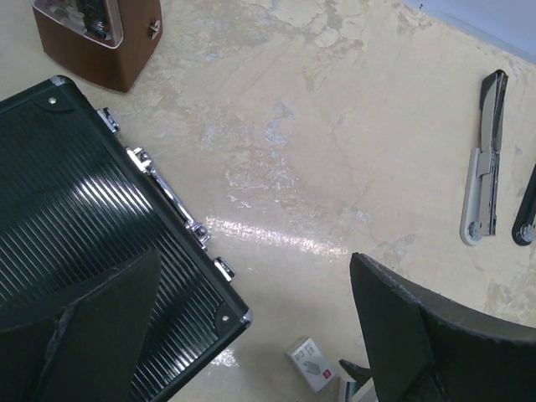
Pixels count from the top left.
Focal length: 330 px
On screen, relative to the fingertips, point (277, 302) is lower.
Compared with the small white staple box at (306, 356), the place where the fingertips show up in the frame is higher.
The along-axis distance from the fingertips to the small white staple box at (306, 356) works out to 3.6 centimetres.
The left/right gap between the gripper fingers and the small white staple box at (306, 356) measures 4.6 centimetres to the right.
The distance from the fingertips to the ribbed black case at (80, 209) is 20.9 centimetres.
